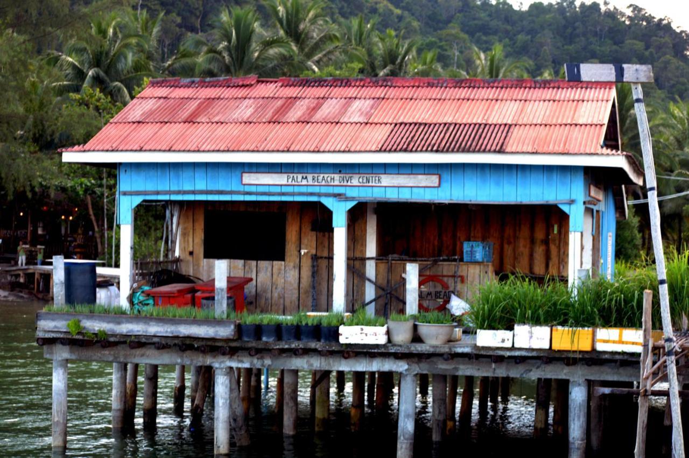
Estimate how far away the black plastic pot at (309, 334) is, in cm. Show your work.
Endpoints: (300, 333), (320, 333)
Actual size ≈ 29.0 cm
Apparent size = 320 − 300 = 20 px
Focal length ≈ 1060 px
Depth = focal length × actual size ÷ apparent size = 1060 × 29.0 ÷ 20 = 1537.0 cm
